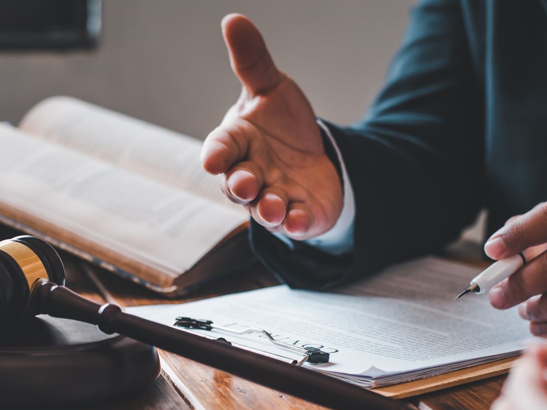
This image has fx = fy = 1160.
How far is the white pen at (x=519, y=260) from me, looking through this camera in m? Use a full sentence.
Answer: The range from the camera to the white pen at (x=519, y=260) is 0.689 metres.
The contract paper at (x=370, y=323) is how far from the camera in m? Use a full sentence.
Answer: The contract paper at (x=370, y=323) lies at roughly 0.712 metres from the camera.
